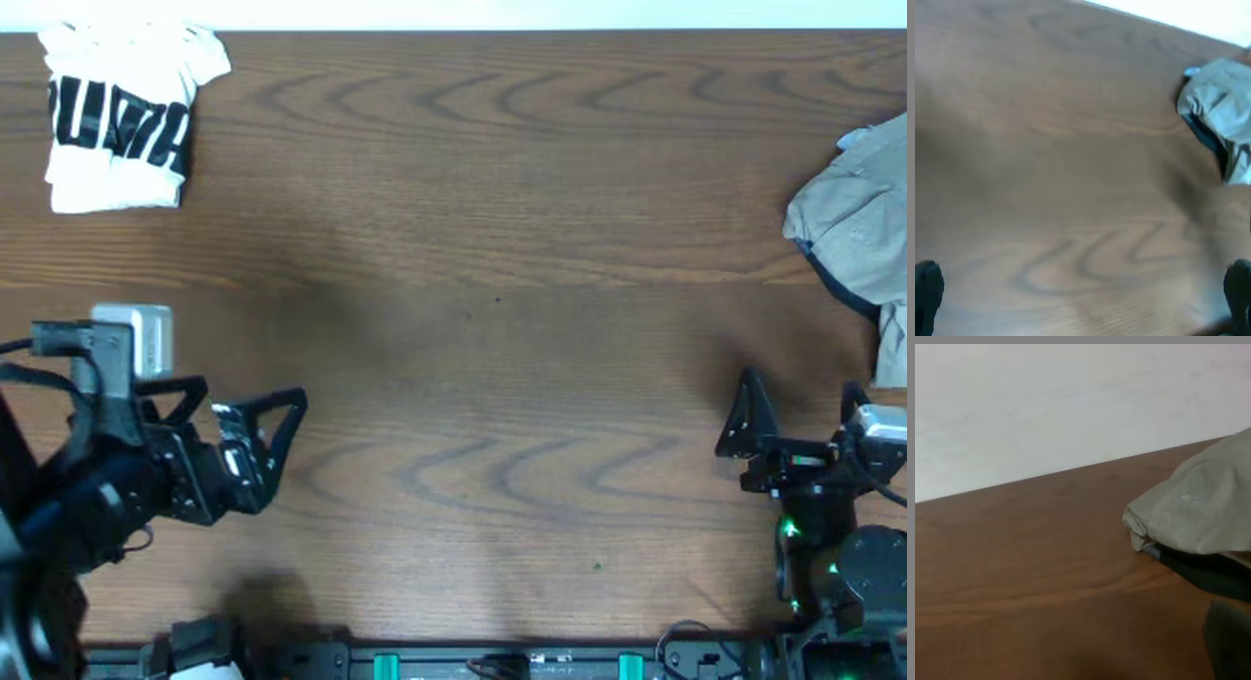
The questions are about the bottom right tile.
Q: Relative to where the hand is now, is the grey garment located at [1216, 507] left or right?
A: right
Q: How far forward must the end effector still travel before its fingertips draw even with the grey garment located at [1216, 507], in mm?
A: 149 millimeters
